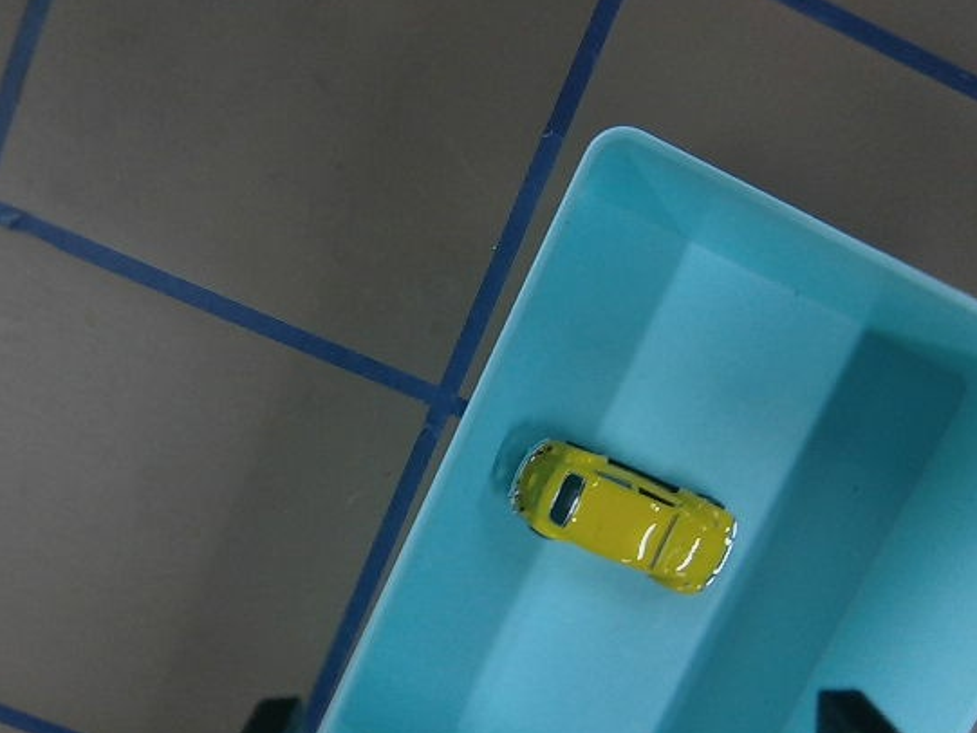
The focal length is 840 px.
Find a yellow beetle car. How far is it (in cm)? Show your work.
Pixel: (580, 497)
Endpoints: (517, 471), (727, 559)
Size in the image = √((727 - 517)² + (559 - 471)²) = 228 px
True size ≈ 11.1 cm
Depth = focal length · true size / size in the image = 840 · 11.1 / 228 = 40.9 cm
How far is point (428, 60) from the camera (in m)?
0.39
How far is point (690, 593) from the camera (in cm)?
41.0
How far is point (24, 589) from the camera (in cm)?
42.4
